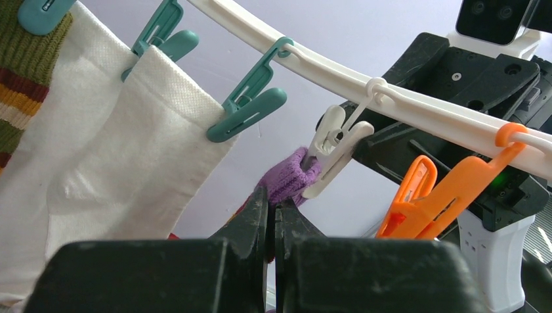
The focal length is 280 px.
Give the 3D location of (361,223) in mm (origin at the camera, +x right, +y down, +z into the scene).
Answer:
(223, 174, 740)

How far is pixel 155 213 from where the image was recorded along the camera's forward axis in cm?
18.9

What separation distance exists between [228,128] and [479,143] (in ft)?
0.397

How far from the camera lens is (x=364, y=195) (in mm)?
701

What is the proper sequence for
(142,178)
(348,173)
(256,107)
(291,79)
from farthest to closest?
(348,173)
(291,79)
(142,178)
(256,107)

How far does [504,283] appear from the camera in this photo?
34.5 cm

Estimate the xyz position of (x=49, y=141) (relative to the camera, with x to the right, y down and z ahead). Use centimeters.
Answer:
(-13.3, -0.9, 16.5)

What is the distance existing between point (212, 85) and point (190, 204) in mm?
255

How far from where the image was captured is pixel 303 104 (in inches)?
21.94

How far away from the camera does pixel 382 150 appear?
0.496 ft

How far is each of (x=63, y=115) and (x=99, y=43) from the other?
0.151 ft

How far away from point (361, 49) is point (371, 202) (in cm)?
37.3

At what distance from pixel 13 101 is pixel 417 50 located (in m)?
0.251

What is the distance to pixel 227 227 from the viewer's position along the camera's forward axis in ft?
0.293

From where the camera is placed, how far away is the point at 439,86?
197 millimetres

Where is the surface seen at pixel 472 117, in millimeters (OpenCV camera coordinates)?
(88, -18, 127)

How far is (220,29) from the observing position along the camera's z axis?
0.462 metres

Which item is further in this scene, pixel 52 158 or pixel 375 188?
pixel 375 188

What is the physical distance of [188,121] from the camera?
159mm

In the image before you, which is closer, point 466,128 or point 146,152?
point 466,128

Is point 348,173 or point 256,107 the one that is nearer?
point 256,107

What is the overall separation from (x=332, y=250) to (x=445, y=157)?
0.571ft

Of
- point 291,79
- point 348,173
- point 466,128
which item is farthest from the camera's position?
point 348,173
